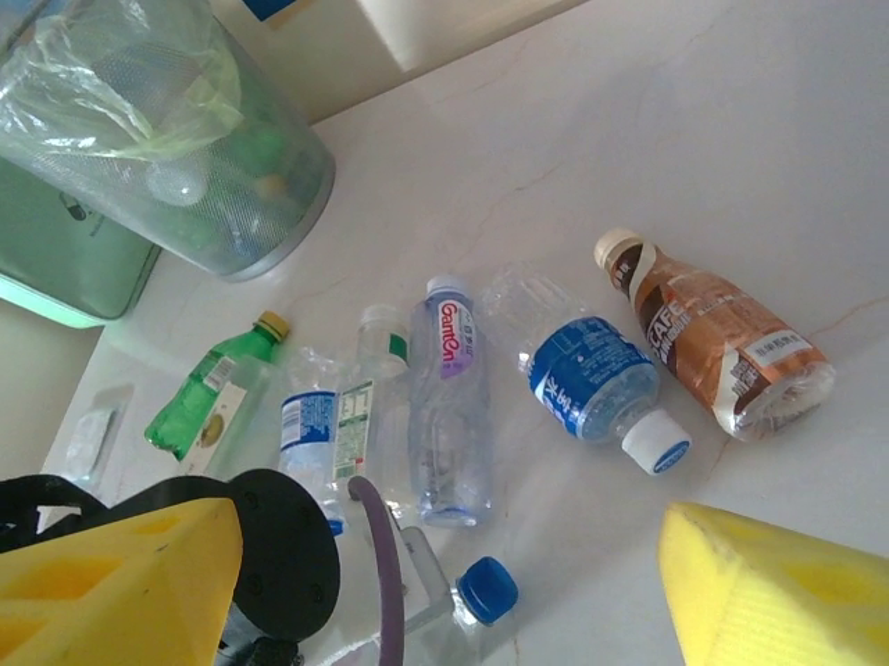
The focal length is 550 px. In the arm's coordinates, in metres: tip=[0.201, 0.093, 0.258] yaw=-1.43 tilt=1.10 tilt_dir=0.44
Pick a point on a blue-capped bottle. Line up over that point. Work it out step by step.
Blue-capped bottle: at (479, 590)
Where the gripper would land: (686, 619)
Error right in the picture ≈ -0.102 m
Error up in the picture ≈ 0.016 m
Picture right, in the arm's axes = (cos(yaw), sin(yaw)) = (cos(-1.43), sin(-1.43)) = (0.140, -0.990)
Picture up, in the arm's axes = (-sin(yaw), cos(yaw)) = (0.990, 0.140)
Move = error right × picture right + error up × picture up = -0.102 × (0.140, -0.990) + 0.016 × (0.990, 0.140) = (0.002, 0.103) m
Goal = tip + move = (0.201, 0.093) + (0.002, 0.103) = (0.203, 0.196) m
Length of the move = √(0.002² + 0.103²) = 0.103 m
Lined up already (within 0.02 m)? 0.103 ≥ 0.02, so no
